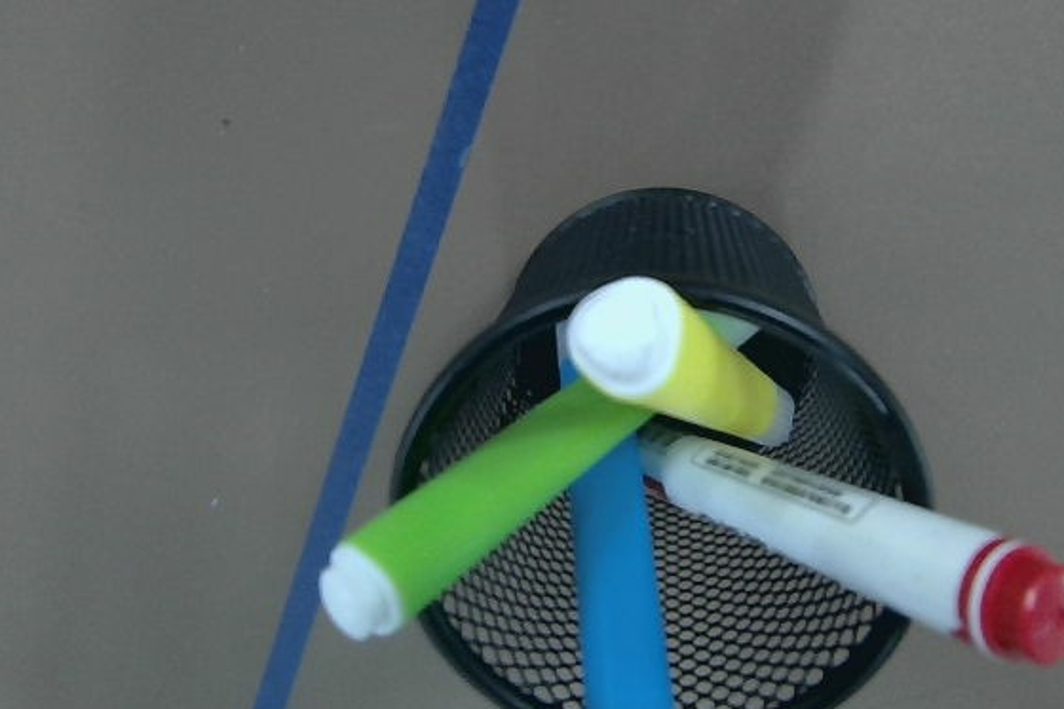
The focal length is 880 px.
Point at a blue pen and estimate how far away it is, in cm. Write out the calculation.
Position in the image: (627, 668)
Endpoints: (578, 608), (657, 598)
Apparent span = √((657 - 578)² + (608 - 598)²) = 80 px
True span ≈ 1.4 cm
Depth = focal length · true span / apparent span = 880 · 1.4 / 80 = 15.4 cm
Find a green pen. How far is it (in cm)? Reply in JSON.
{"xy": [487, 514], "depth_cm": 13.7}
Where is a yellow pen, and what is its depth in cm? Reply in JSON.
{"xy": [696, 371], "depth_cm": 12.3}
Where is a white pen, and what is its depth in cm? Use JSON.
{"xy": [819, 514], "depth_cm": 13.5}
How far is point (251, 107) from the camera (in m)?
0.223
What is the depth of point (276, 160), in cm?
22.7
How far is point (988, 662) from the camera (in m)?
0.256
